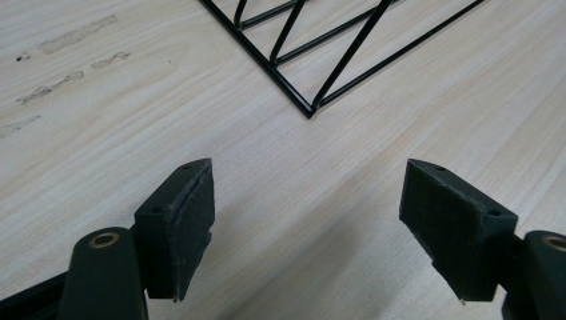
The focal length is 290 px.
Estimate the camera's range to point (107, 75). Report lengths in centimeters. 14.1 cm
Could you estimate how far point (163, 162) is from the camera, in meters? 0.126 m
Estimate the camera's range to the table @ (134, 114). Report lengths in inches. 5.3 in
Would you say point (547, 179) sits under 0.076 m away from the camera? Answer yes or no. no
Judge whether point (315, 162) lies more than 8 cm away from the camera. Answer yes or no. yes
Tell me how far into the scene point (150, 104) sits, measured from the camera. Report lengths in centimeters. 13.7 cm
